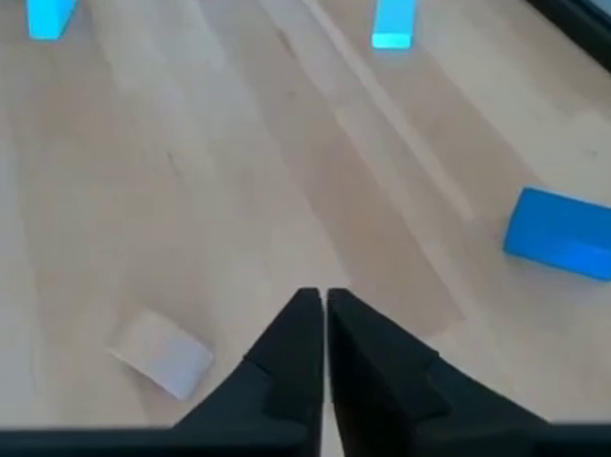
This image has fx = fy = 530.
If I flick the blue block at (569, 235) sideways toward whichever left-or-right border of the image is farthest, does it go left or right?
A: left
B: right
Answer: A
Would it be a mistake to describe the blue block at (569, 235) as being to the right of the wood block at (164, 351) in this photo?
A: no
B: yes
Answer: A
